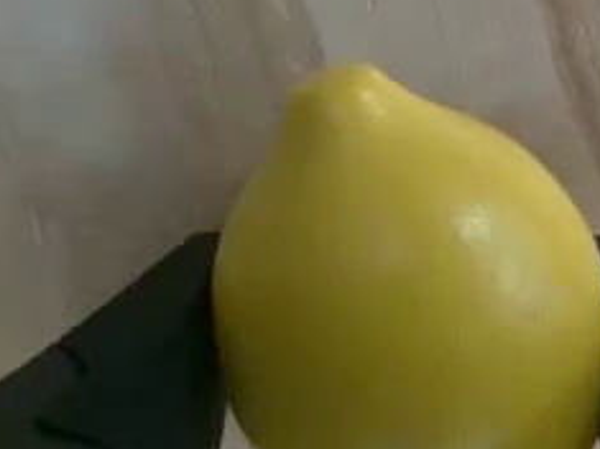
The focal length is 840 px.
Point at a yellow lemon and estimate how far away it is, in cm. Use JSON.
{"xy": [412, 299], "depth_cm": 8.0}
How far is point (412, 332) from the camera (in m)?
0.080
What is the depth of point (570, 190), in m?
0.121
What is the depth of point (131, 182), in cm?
11.0
